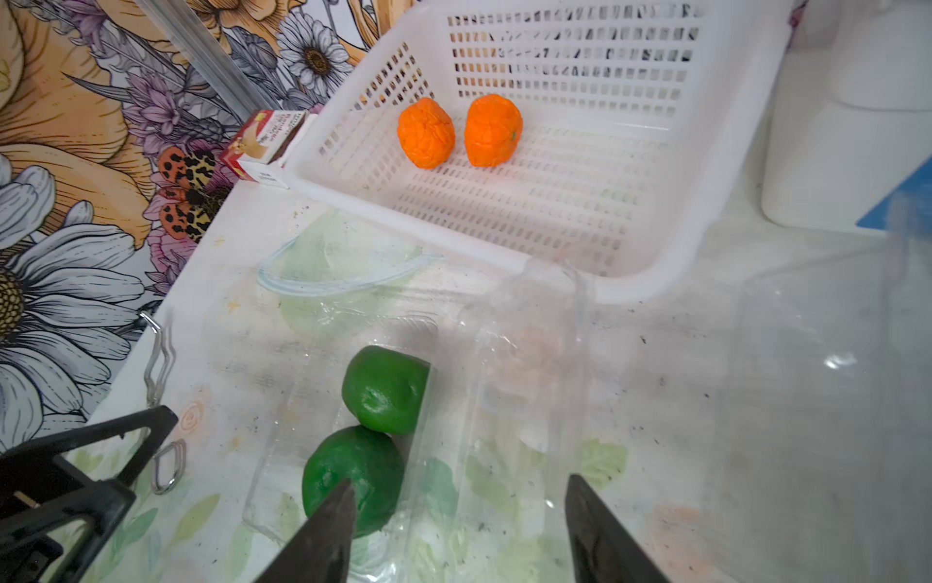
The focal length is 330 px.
### From the camera's view, which side of the gripper, right or left, is the same side the green fruit at 357,454 is on?
left

### To set a cup down as far from the white basket at 636,86 as possible, which side of the image should it go on, right or left?
left

